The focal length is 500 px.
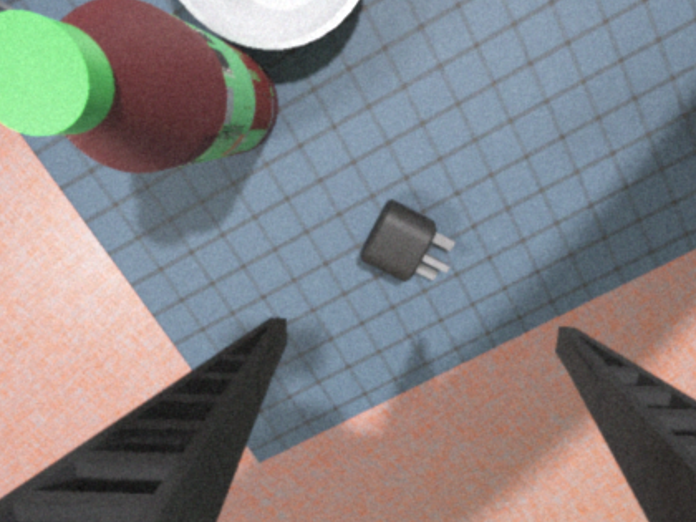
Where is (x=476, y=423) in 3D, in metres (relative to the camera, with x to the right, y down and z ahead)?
(0.094, 0.117, 0.353)

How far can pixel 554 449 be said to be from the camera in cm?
35.5

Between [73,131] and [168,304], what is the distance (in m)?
0.21

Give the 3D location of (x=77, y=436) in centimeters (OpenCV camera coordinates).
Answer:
(-19.2, 12.5, 37.4)

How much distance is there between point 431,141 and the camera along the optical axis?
0.30 meters

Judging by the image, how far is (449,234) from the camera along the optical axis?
318 millimetres

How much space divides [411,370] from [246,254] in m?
0.14

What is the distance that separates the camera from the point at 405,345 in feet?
1.11

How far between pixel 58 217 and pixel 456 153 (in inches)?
9.92

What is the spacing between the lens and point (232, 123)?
218 millimetres

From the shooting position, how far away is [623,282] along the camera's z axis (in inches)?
12.53

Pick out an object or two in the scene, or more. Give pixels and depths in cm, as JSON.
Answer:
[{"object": "bottle", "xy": [136, 85], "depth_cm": 15.9}, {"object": "charger", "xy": [403, 242], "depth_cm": 28.8}]

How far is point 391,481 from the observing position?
1.213 feet

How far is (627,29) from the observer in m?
0.28

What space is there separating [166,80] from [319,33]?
11.0 centimetres
